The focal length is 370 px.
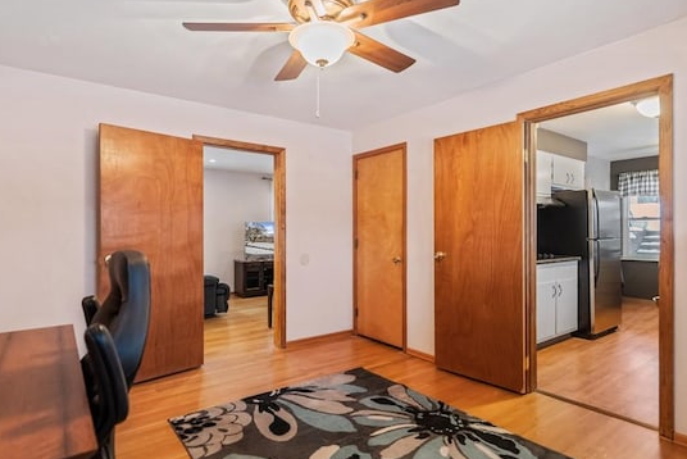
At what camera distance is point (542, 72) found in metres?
2.77

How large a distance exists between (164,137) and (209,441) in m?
2.33

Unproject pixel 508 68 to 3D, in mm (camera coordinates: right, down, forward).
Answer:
(1189, -1162, 2785)

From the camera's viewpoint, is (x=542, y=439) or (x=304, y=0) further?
(x=542, y=439)

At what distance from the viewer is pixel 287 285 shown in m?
3.95

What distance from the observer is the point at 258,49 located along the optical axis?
95.0 inches

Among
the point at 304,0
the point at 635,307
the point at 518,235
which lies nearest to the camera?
the point at 304,0

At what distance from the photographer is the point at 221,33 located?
222cm

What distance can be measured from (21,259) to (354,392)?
102 inches

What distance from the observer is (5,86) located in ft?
8.41

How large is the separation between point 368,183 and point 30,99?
3062 mm

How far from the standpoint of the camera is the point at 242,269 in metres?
6.69

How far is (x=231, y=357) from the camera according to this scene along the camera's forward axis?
11.6ft

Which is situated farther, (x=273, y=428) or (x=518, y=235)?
(x=518, y=235)

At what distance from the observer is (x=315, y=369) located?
325cm

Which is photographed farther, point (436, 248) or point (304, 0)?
point (436, 248)

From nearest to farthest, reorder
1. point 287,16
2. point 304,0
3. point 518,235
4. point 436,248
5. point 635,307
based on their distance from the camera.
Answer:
point 304,0 < point 287,16 < point 518,235 < point 436,248 < point 635,307

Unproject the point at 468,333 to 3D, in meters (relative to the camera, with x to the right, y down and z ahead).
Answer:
(1.03, 0.87, 3.12)

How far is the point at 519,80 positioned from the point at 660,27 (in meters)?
0.82

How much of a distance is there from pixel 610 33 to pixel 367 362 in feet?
9.85

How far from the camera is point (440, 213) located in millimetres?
3320

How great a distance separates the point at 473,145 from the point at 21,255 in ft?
11.5

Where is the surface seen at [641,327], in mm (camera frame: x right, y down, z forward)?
(3657, 1211, 4716)
